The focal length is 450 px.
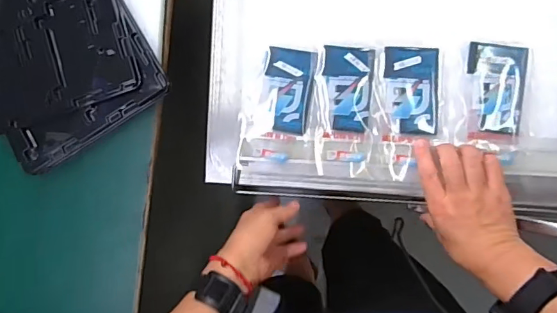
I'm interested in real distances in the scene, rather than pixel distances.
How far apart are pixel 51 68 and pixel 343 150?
1.220 feet

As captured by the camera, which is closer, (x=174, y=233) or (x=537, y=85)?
(x=537, y=85)

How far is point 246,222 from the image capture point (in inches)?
21.44

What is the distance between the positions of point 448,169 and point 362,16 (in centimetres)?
20.4

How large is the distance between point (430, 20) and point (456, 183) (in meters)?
0.20

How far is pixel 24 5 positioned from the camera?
1.671 ft

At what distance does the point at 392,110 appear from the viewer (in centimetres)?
56.3

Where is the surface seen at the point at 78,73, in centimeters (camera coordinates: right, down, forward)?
(-24.5, -10.1, 51.6)

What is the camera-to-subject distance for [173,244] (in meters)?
0.72

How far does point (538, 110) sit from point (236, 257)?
0.38 m

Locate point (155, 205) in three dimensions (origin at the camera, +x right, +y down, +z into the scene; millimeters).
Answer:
(-201, 80, 712)

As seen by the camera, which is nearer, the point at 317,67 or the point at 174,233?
the point at 317,67

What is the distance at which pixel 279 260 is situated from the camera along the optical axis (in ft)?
1.94

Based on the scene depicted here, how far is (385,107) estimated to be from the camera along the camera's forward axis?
563 millimetres

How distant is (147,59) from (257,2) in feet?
0.52

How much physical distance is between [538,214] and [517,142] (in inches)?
3.76

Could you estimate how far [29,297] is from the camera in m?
0.59

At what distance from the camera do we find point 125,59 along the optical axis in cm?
51.3

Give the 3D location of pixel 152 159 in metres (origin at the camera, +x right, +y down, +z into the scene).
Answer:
(-0.167, 0.004, 0.575)

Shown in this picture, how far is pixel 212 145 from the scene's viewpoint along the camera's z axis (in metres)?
0.60

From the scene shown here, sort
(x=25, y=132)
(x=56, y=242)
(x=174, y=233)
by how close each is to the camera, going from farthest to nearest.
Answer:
(x=174, y=233) > (x=56, y=242) > (x=25, y=132)

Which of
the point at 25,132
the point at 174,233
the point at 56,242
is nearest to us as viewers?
the point at 25,132
